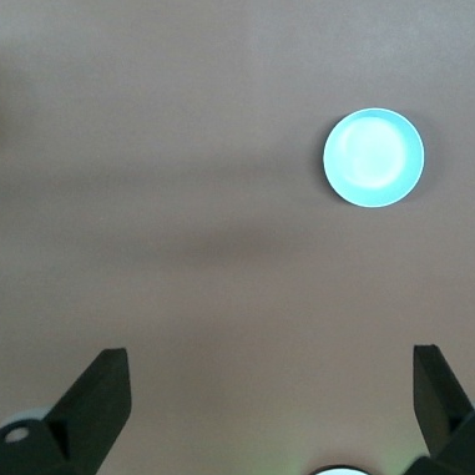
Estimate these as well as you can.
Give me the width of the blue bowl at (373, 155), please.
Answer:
4.8in
